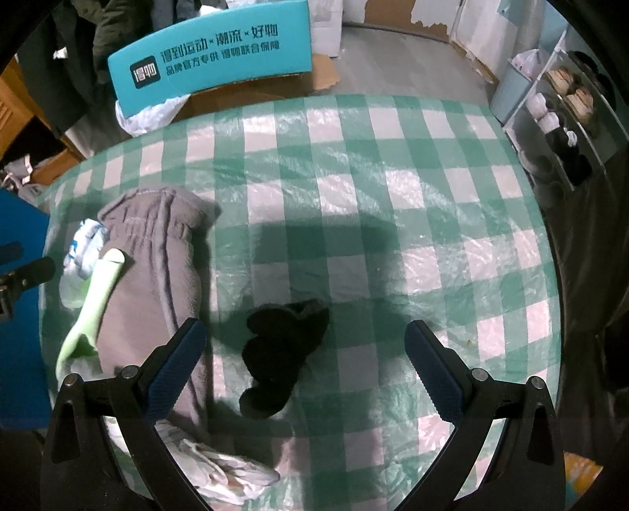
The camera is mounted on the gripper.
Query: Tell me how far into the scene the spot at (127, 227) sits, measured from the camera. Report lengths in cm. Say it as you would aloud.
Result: fourteen centimetres
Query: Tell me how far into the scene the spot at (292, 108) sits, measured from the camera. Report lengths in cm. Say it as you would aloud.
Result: twenty centimetres
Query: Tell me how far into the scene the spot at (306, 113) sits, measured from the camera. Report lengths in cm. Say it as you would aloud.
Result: twenty centimetres
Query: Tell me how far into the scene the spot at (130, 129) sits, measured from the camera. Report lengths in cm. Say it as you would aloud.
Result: thirty-two centimetres
